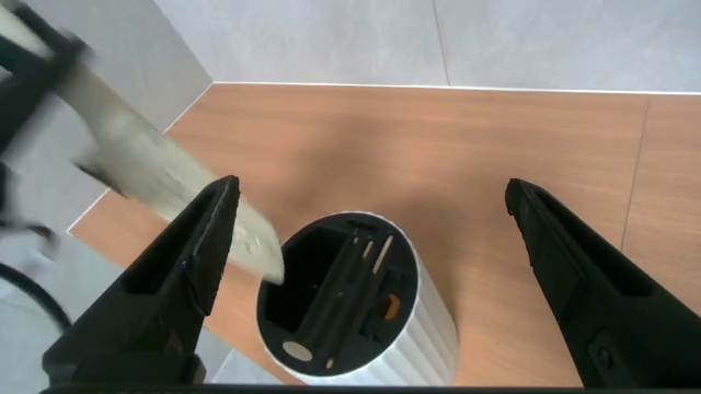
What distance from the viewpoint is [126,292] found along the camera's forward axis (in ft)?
0.252

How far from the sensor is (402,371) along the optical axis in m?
0.285

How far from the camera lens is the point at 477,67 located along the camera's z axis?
653mm

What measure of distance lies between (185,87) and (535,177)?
987 mm

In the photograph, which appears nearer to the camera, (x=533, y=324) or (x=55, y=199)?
(x=533, y=324)

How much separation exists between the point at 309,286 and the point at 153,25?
0.981m

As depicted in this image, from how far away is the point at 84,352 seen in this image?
64 mm

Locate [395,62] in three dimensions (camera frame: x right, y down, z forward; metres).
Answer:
(0.097, -0.272, 0.736)

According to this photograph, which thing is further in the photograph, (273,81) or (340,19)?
(273,81)

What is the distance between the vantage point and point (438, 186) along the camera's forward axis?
60.0cm

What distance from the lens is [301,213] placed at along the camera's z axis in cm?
67.3

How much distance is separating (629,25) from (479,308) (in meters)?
0.433

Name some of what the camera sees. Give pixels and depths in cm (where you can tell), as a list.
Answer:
- holder (351, 301): 29.7 cm
- knife blade (164, 185)

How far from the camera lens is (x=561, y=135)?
57.1cm

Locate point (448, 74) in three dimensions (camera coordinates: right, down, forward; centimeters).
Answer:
(19.4, -23.5, 69.7)

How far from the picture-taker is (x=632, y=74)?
1.745 ft

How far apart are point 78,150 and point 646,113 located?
119.2cm

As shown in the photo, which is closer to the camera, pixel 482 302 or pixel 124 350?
pixel 124 350
